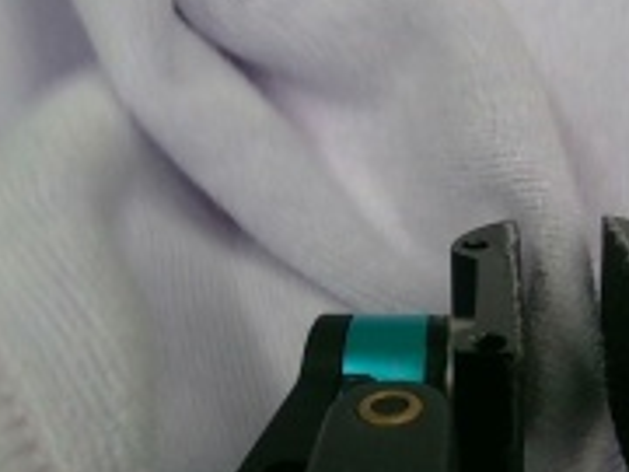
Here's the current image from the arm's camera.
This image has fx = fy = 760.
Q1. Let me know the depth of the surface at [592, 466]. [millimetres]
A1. 95

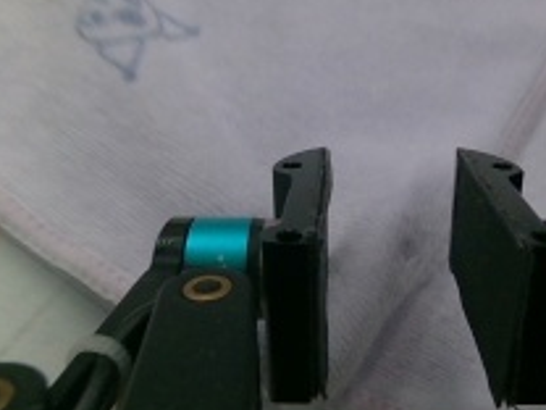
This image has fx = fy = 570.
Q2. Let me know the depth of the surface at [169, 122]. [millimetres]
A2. 130

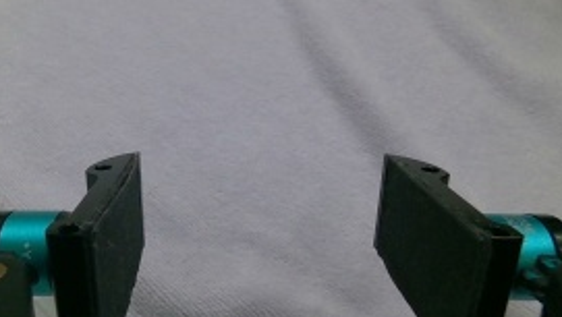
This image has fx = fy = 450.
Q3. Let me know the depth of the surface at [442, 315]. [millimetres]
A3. 80

